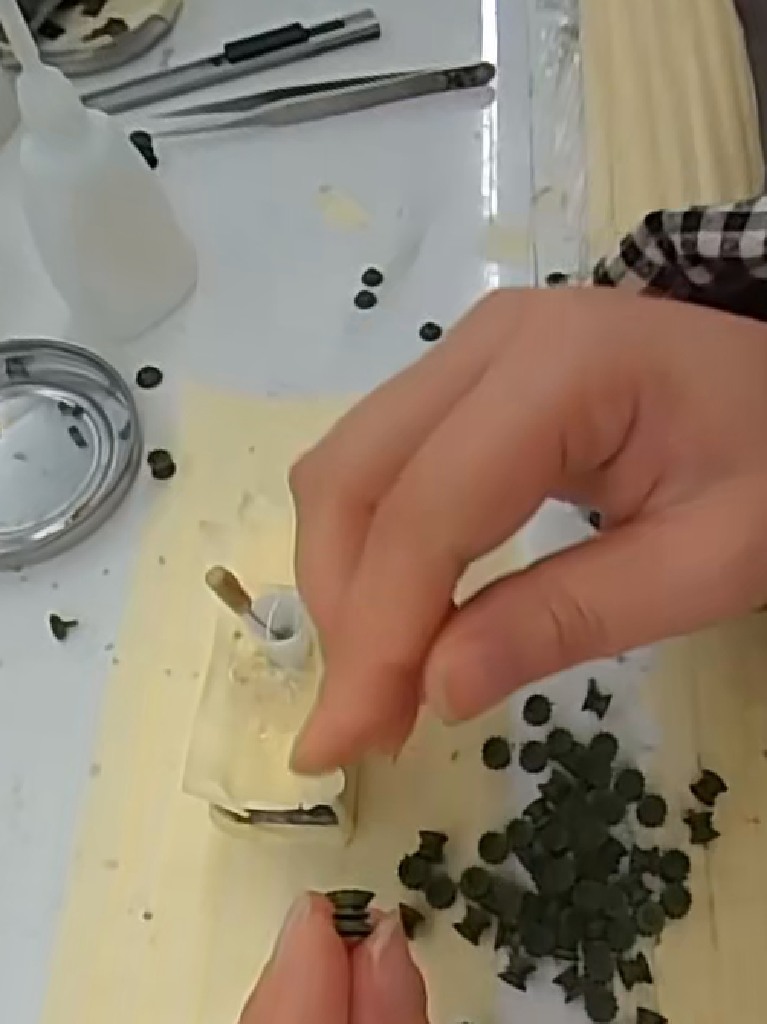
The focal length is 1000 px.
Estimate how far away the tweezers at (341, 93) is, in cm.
37.8
